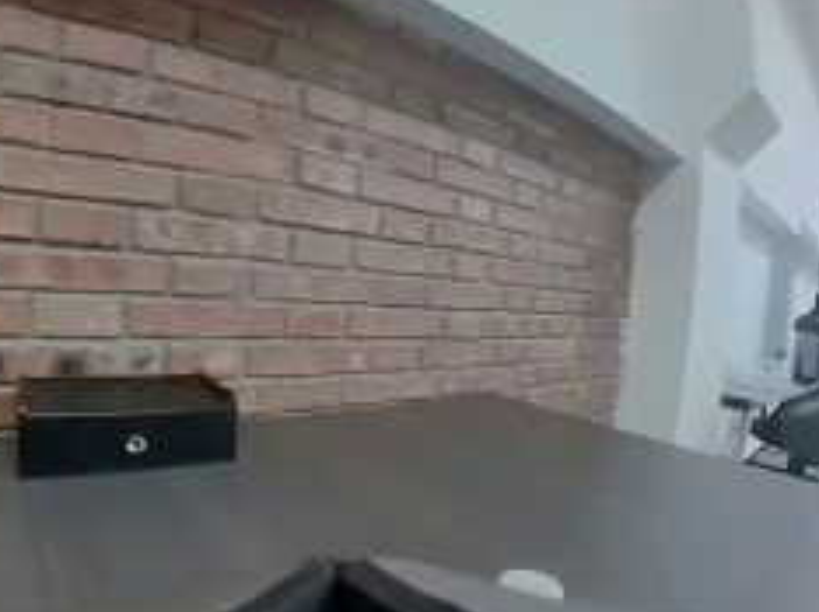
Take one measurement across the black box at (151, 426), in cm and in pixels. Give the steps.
Real size: about 24.2 cm
Edges: (19, 426), (236, 426)
Apparent size = 236 - 19 = 217 px
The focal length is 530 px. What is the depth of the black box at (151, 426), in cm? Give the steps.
Depth = focal length * real size / apparent size = 530 * 24.2 / 217 = 59.1 cm
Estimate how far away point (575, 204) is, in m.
1.29
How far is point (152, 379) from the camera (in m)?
0.68
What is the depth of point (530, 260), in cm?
119.0
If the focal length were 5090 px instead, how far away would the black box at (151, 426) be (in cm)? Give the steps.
Depth = focal length * real size / apparent size = 5090 * 24.2 / 217 = 567.6 cm
